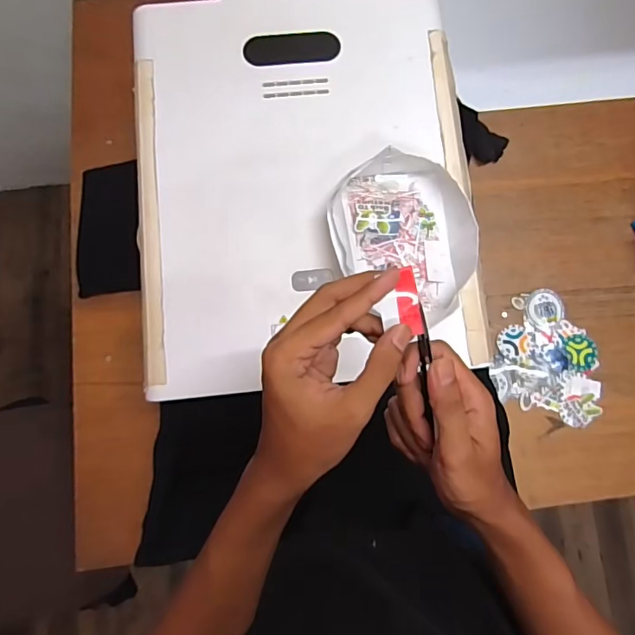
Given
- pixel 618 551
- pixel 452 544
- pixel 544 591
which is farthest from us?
pixel 618 551

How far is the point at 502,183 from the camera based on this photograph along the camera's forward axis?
75.5cm

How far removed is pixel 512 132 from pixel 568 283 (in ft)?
0.850

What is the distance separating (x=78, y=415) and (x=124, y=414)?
2.33 inches

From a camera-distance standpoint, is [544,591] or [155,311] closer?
[544,591]

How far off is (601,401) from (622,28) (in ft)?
2.234

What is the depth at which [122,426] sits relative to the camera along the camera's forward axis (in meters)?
0.730

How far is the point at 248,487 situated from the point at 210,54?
534mm

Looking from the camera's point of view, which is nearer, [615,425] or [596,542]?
[615,425]

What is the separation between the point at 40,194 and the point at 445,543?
1.633 metres

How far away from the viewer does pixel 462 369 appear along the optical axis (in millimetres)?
343

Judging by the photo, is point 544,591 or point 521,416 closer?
point 544,591

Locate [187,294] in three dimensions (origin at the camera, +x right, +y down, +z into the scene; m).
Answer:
(-0.152, -0.028, 0.582)

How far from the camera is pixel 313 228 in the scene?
57.8 cm

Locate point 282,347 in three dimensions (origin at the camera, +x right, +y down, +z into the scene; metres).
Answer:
(-0.021, 0.018, 0.306)

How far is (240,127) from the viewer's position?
604mm

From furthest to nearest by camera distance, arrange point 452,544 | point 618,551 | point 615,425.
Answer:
1. point 618,551
2. point 615,425
3. point 452,544

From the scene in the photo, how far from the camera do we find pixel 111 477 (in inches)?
28.23

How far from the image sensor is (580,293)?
72.7cm

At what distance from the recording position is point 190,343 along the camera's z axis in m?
0.577

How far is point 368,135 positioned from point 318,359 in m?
0.358

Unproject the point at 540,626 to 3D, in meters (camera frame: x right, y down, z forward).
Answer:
(0.161, 0.223, 0.360)

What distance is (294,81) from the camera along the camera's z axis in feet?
1.991
